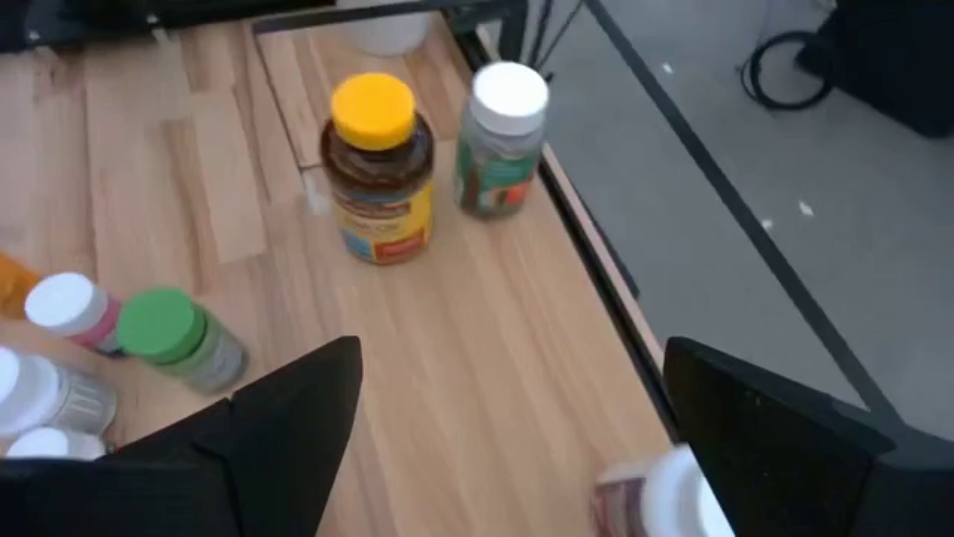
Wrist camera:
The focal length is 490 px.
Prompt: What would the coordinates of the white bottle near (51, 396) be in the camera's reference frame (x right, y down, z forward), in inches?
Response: [-10.2, 3.0, 11.6]

